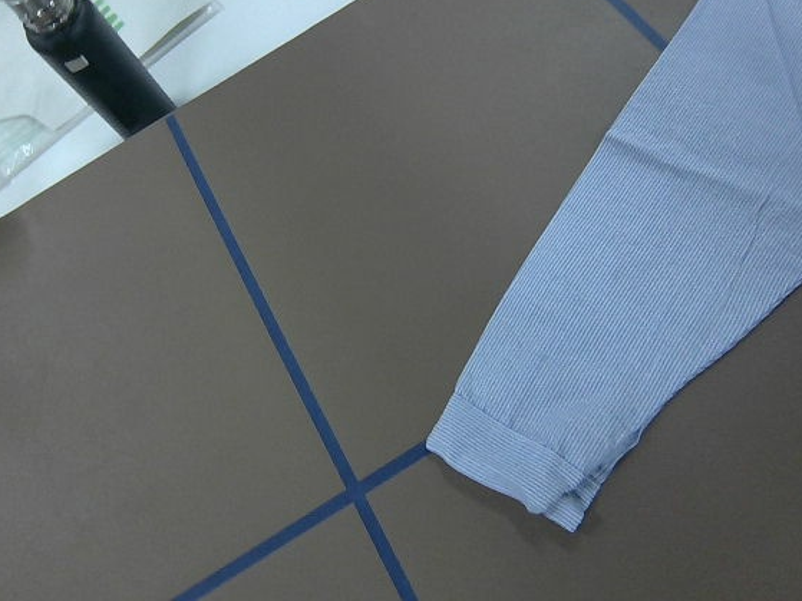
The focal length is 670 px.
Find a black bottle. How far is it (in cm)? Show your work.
Location: (69, 33)
Opposite edges: (59, 73), (108, 23)
Size in pixels = sqrt((108 - 59)^2 + (73 - 23)^2) = 70 px
Real size: about 6.8 cm
Distance from the camera = focal length * real size / size in pixels = 670 * 6.8 / 70 = 65.1 cm
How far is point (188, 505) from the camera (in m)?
0.506
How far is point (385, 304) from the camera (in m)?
0.535
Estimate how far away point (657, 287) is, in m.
0.493
